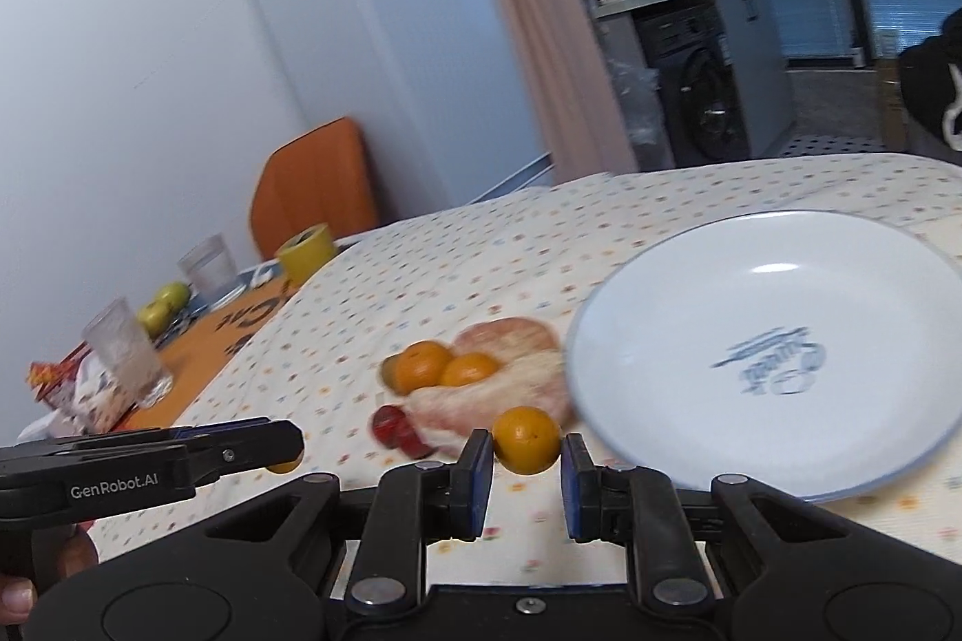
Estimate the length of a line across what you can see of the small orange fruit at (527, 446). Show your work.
Actual size ≈ 2.0 cm
Edges: (522, 407), (532, 474)
Size in pixels = √((532 − 522)² + (474 − 407)²) = 68 px
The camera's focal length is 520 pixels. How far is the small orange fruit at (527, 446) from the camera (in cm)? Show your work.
Depth = focal length × actual size ÷ size in pixels = 520 × 2.0 ÷ 68 = 15.3 cm
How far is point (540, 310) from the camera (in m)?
0.363
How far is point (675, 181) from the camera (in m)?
0.475
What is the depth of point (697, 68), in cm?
162.1
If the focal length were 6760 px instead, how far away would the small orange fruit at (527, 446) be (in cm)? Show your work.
Depth = focal length × actual size ÷ size in pixels = 6760 × 2.0 ÷ 68 = 198.8 cm
